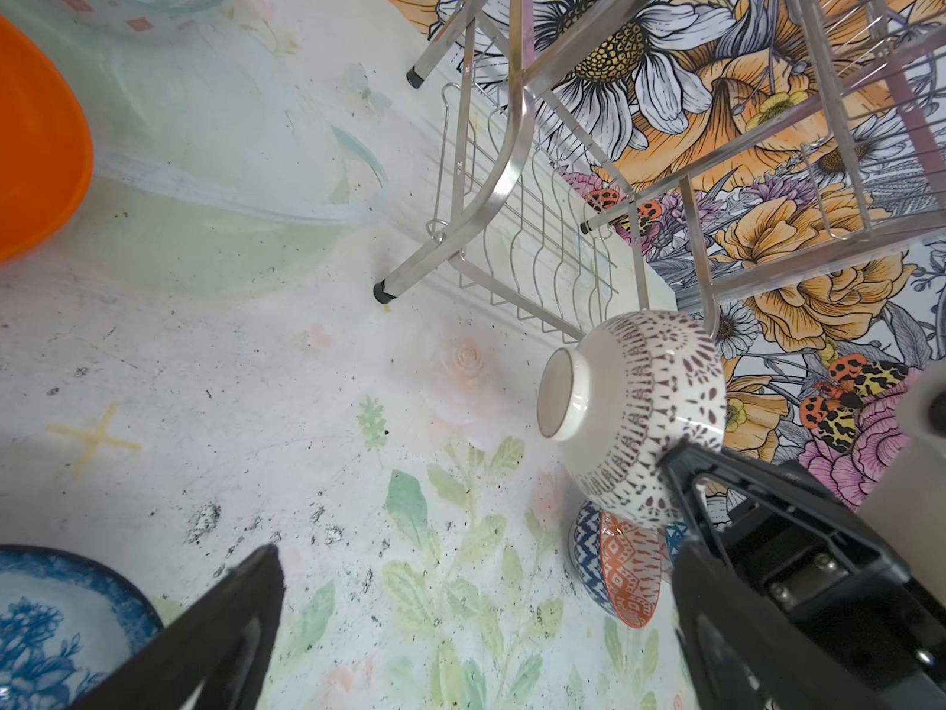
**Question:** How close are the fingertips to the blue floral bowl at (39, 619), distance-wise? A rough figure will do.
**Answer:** Approx. 0.18 meters.

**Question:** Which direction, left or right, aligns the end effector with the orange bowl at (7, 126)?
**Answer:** Left.

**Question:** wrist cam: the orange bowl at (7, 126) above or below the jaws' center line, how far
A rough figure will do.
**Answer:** Up: 0.09 meters.

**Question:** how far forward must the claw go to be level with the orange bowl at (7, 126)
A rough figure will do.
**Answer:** Approx. 0.12 meters.

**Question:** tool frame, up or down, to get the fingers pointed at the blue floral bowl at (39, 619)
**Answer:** Down.

